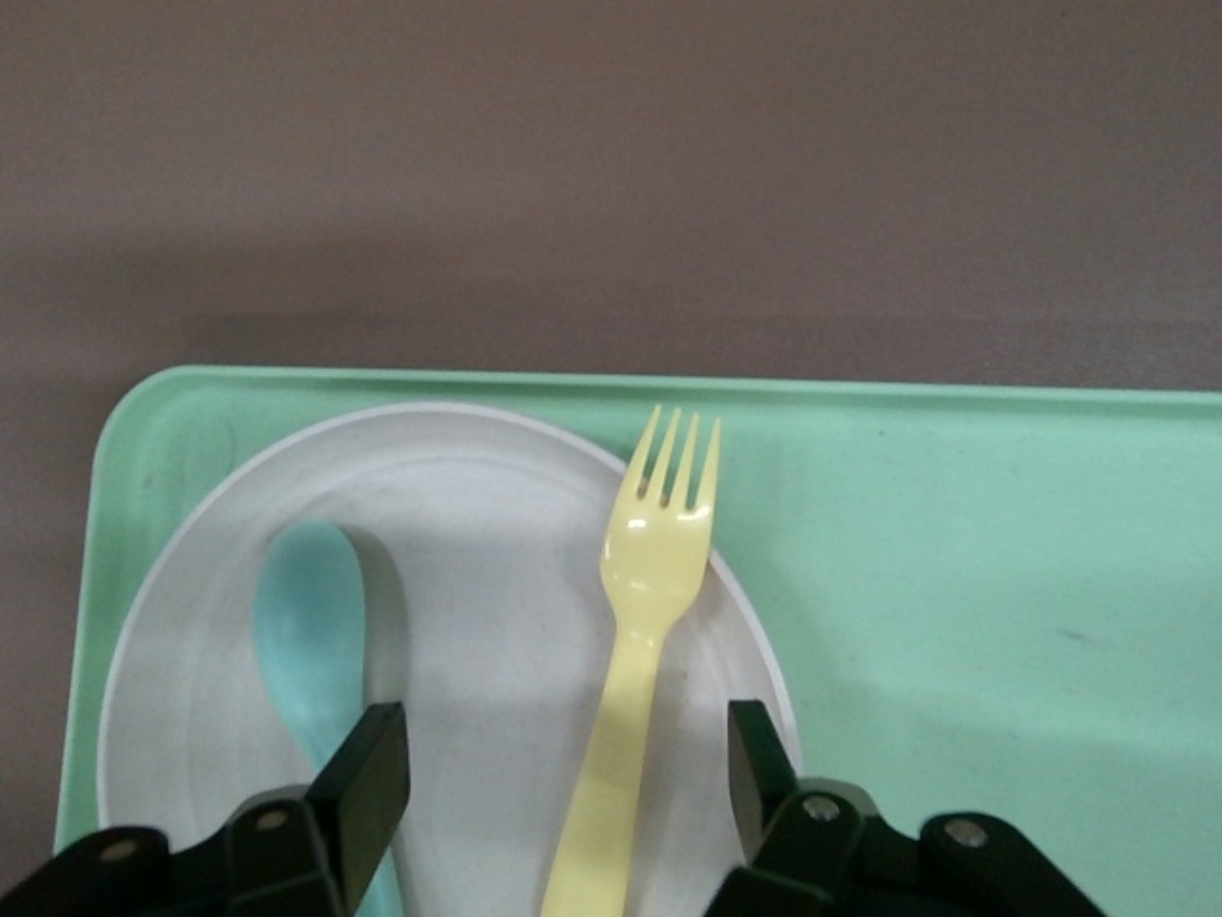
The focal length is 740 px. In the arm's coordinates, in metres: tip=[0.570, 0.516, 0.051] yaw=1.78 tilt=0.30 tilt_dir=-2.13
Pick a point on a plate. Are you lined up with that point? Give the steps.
Plate: at (480, 554)
Where the gripper would land: (595, 703)
Error right in the image ≈ -0.036 m
Error up in the image ≈ 0.037 m
Image right, in the arm's axes = (cos(yaw), sin(yaw)) = (cos(1.78), sin(1.78)) = (-0.208, 0.978)
Image up, in the arm's axes = (-sin(yaw), cos(yaw)) = (-0.978, -0.208)
Move = error right · image right + error up · image up = -0.036 · (-0.208, 0.978) + 0.037 · (-0.978, -0.208) = (-0.029, -0.043) m
New position = tip + move = (0.570, 0.516) + (-0.029, -0.043) = (0.541, 0.473) m
Length of the move = √((-0.029)² + (-0.043)²) = 0.052 m
Lined up (within 0.02 m)? 0.052 ≥ 0.02, so no
